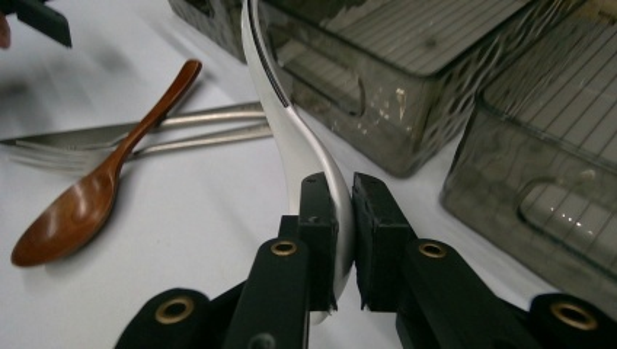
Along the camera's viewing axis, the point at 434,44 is 0.27 meters out.
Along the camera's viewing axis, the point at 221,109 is 0.24 meters out.
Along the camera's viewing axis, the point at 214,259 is 0.18 meters out.
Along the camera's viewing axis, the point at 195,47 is 0.30 meters out.
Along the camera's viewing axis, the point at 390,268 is 0.07 meters out.
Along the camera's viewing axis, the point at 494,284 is 0.15 meters out.
